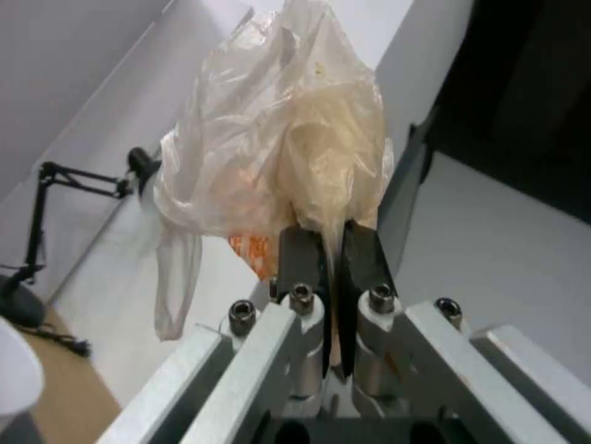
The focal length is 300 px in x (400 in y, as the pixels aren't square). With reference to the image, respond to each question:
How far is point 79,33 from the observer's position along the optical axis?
1.051 metres

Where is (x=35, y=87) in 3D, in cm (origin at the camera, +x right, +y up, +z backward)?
(-87.9, 33.9, -100.6)

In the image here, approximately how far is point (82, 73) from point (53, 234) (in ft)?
1.543

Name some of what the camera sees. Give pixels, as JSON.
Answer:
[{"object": "clear bag", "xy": [289, 135]}]

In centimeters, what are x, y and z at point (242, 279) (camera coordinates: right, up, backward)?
(-14.8, -11.9, -83.6)

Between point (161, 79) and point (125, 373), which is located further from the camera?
point (161, 79)

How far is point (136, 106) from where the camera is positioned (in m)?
1.128

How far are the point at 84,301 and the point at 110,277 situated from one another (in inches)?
3.48

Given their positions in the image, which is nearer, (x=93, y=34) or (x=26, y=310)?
(x=26, y=310)

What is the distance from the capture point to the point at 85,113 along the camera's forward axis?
3.791ft

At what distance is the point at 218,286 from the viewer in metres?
0.841

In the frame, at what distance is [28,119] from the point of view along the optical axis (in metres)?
1.024

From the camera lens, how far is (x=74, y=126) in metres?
1.141

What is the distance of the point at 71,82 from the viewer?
1.093m

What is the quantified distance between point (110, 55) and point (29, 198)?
0.491 meters

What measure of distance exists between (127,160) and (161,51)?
0.555 metres

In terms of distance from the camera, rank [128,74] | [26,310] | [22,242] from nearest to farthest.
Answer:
[26,310] < [22,242] < [128,74]

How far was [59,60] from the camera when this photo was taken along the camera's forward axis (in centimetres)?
103.1
